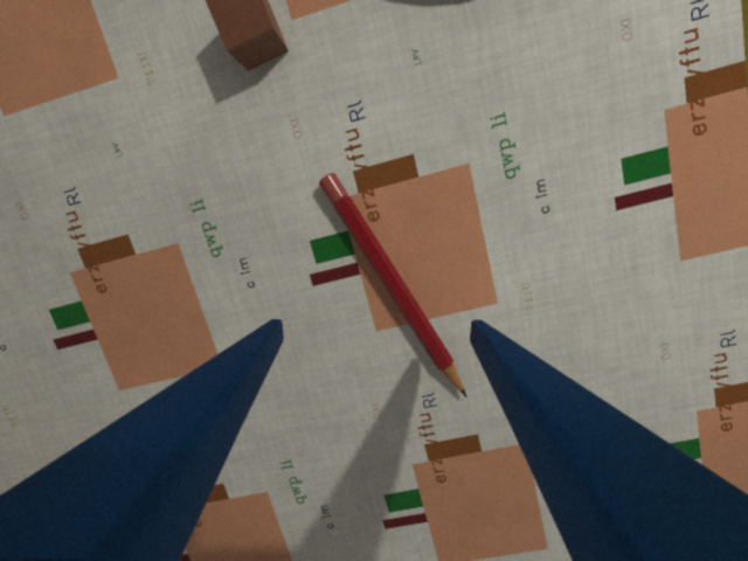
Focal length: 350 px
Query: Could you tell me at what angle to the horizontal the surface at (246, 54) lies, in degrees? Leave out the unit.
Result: 90
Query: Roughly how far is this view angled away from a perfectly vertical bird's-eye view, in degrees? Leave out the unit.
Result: 12
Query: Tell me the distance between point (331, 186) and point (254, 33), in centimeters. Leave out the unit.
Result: 7
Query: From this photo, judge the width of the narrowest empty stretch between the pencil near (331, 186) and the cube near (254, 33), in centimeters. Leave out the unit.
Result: 6
